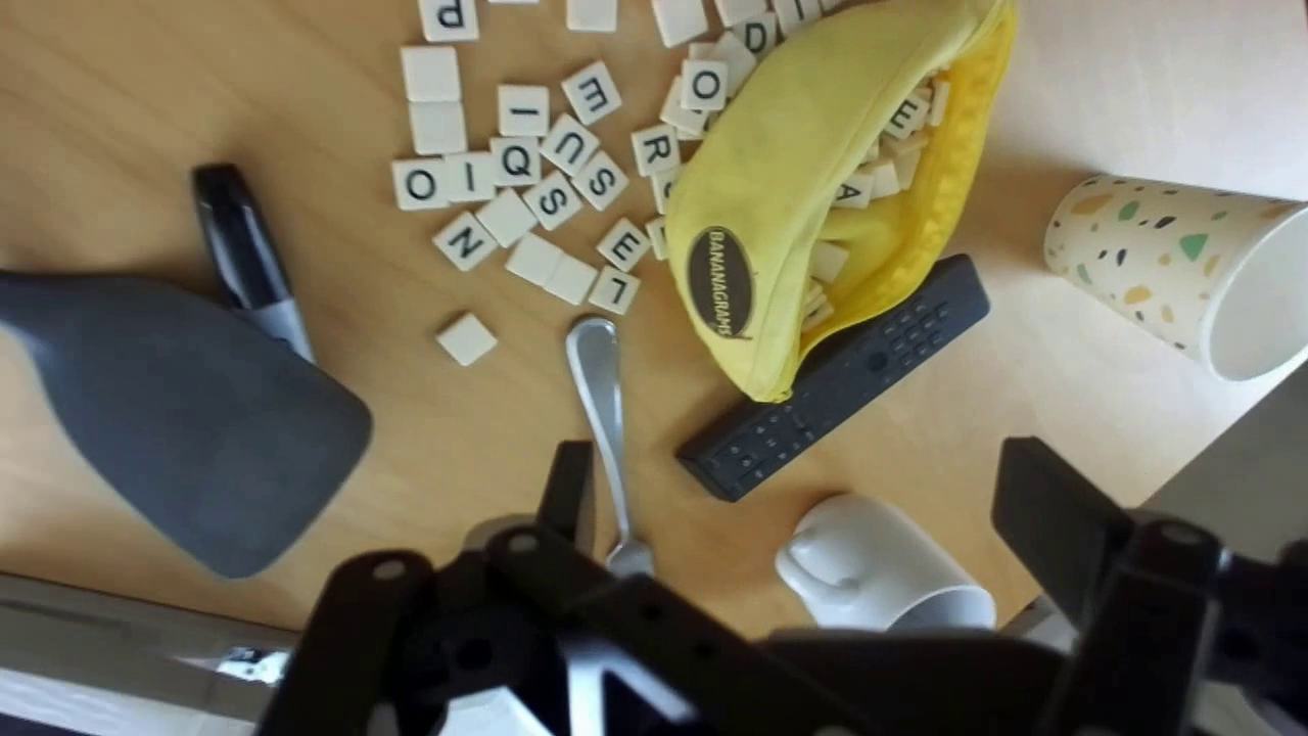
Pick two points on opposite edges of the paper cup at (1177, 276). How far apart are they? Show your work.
Physical size ≈ 7.8 cm
Opposite edges: (1168, 346), (1190, 186)
Size in pixels = √((1190 − 1168)² + (346 − 186)²) = 162 px
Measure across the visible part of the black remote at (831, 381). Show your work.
Physical size ≈ 17.4 cm
Opposite edges: (698, 481), (977, 273)
Size in pixels = √((977 − 698)² + (481 − 273)²) = 348 px
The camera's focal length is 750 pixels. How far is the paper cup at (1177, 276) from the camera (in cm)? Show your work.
Depth = focal length × physical size / size in pixels = 750 × 7.8 / 162 = 36.1 cm
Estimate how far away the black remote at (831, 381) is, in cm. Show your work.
Depth = focal length × physical size / size in pixels = 750 × 17.4 / 348 = 37.5 cm
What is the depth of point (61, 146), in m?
0.249
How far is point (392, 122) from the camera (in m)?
0.278
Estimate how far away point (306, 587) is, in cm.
35.8
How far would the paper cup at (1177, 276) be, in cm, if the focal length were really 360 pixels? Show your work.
Depth = focal length × physical size / size in pixels = 360 × 7.8 / 162 = 17.3 cm
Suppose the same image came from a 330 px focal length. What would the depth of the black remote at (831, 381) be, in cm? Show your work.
Depth = focal length × physical size / size in pixels = 330 × 17.4 / 348 = 16.5 cm
